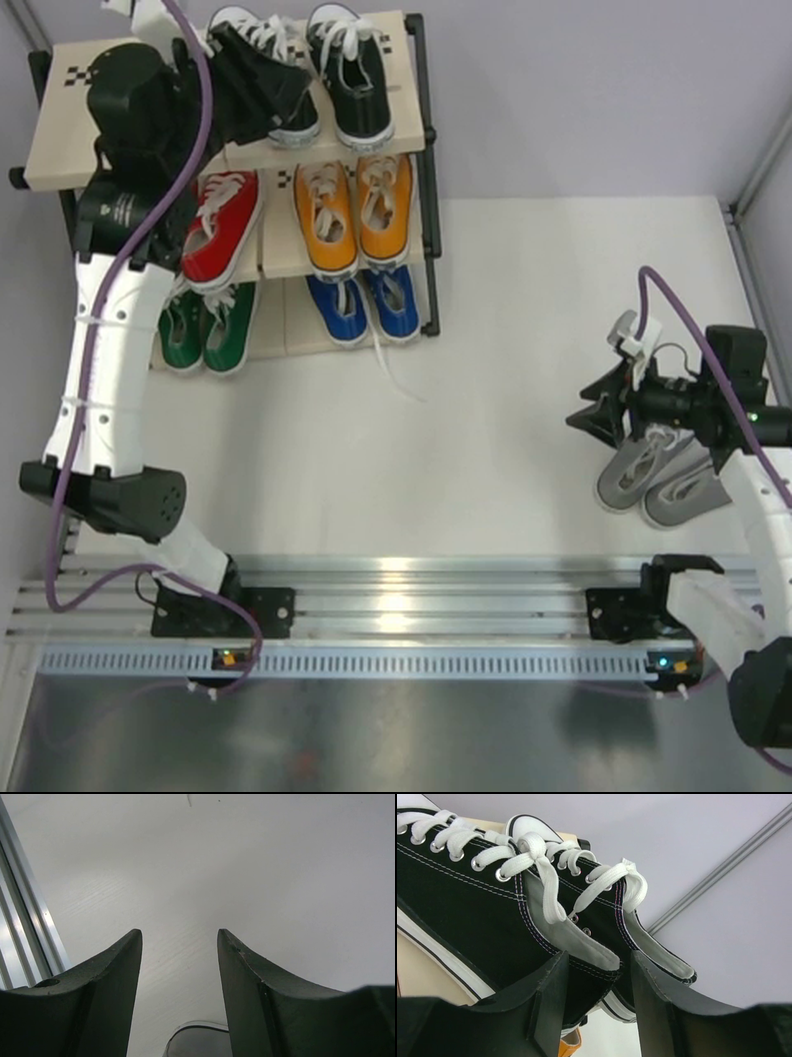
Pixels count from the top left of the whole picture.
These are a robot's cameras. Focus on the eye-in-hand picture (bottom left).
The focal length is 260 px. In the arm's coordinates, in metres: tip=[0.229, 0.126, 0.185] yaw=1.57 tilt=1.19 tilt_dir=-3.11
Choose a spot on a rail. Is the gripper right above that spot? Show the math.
Rail: at (9, 906)
Spot straight below the gripper: (192, 962)
Offset right in the picture ≈ -0.264 m
Offset up in the picture ≈ 0.079 m
Picture right, in the arm's axes = (cos(yaw), sin(yaw)) = (cos(1.57), sin(1.57)) = (0.001, 1.000)
Picture up, in the arm's axes = (-sin(yaw), cos(yaw)) = (-1.000, 0.001)
Move = offset right × picture right + offset up × picture up = -0.264 × (0.001, 1.000) + 0.079 × (-1.000, 0.001) = (-0.079, -0.264) m
Goal = tip + move = (0.229, 0.126) + (-0.079, -0.264) = (0.150, -0.138) m
Distance to move = √((-0.079)² + (-0.264)²) = 0.276 m
Lined up (within 0.02 m)? 0.276 ≥ 0.02, so no
